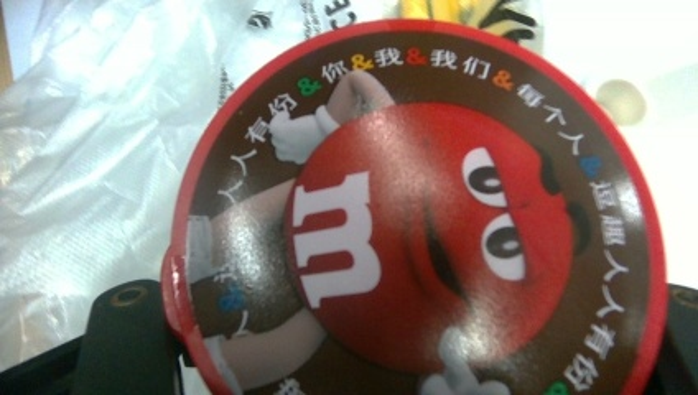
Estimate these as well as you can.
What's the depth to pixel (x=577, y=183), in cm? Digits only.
4.3
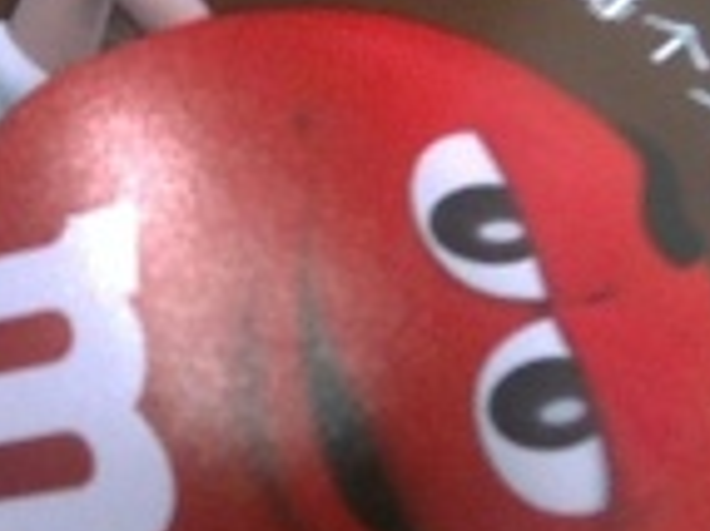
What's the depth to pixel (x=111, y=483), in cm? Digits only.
3.9
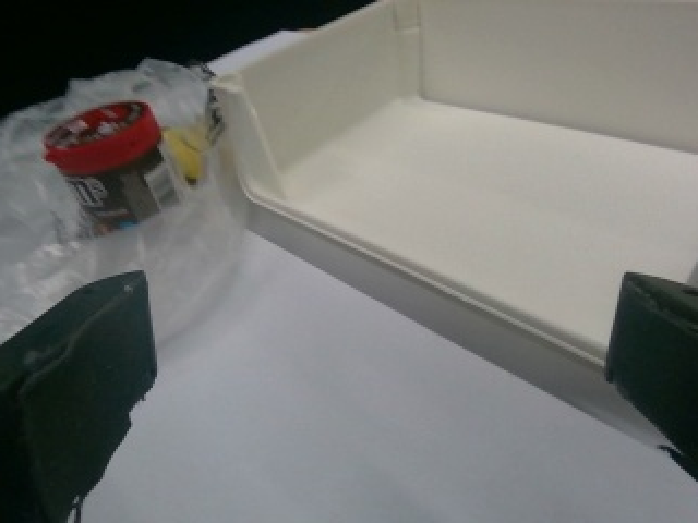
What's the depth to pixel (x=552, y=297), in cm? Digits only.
22.0
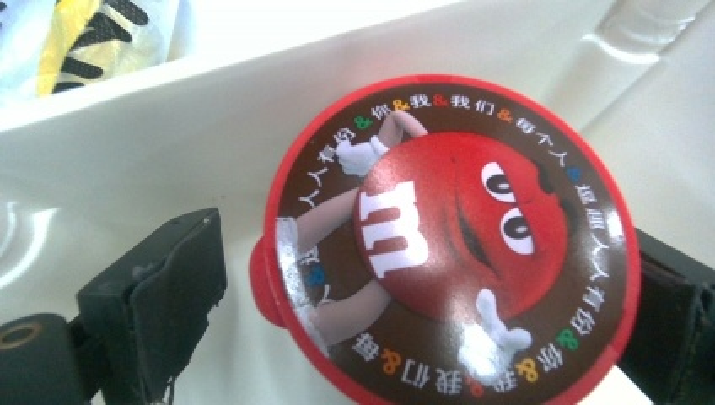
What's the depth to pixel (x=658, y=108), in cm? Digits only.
10.7
